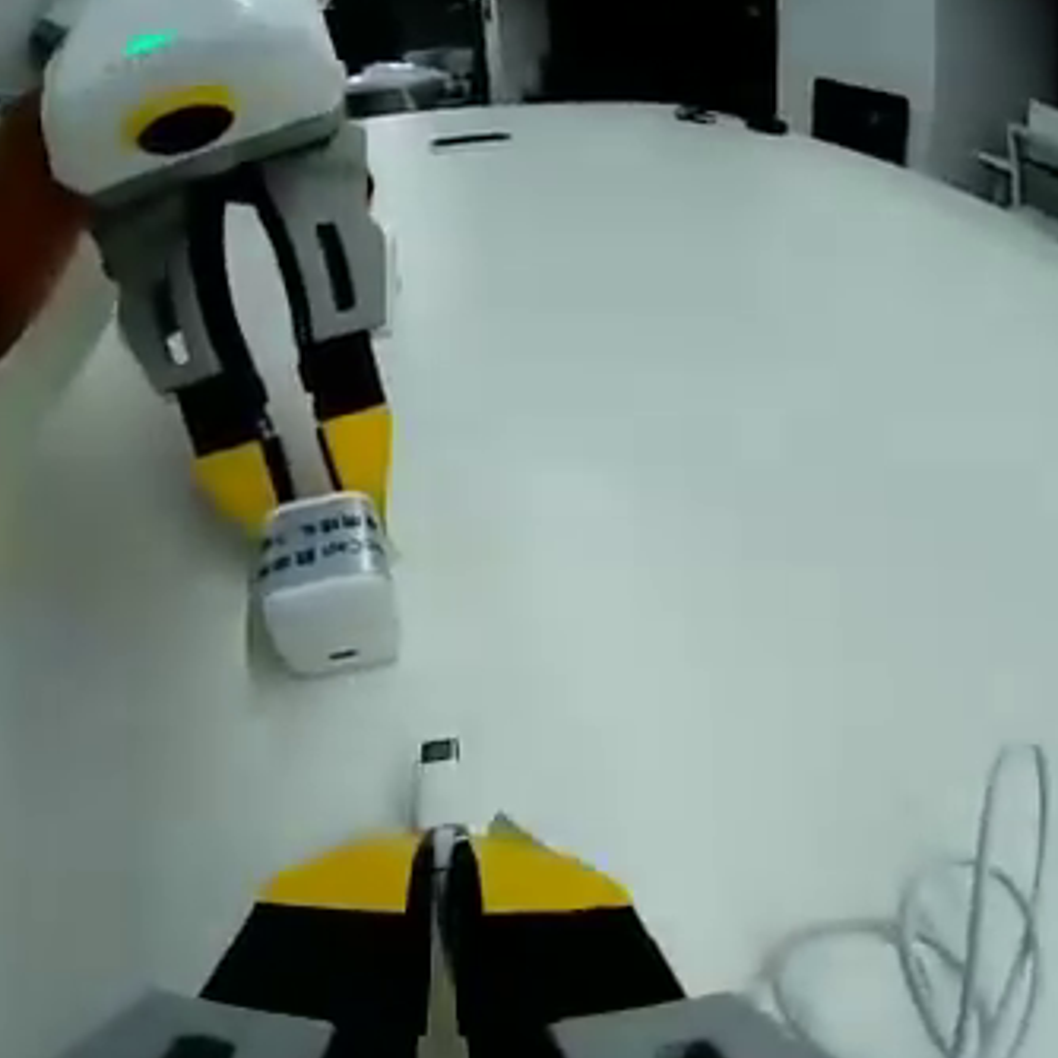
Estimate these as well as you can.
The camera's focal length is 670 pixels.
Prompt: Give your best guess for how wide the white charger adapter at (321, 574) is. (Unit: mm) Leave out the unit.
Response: 34

